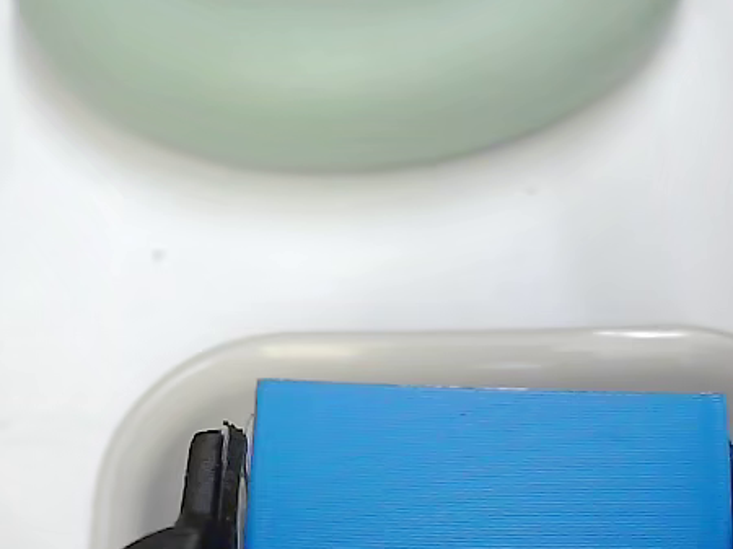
the point at (333, 80) z-depth: 15.7 inches.
depth of the point at (220, 2): 15.8 inches.
distance between the point at (505, 233) and the point at (294, 282): 3.2 inches.
camera range to the point at (505, 233): 16.7 inches.
the point at (98, 346) z distance from camera: 16.2 inches.
dist the point at (98, 346) to the point at (554, 302): 6.7 inches.
